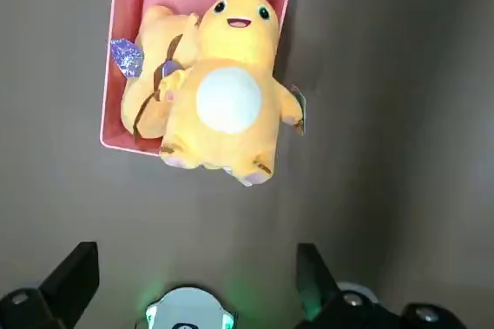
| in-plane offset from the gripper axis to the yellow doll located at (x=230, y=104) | Right: 0.019 metres / up: 0.061 metres. |
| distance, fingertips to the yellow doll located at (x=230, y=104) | 0.248 metres. |
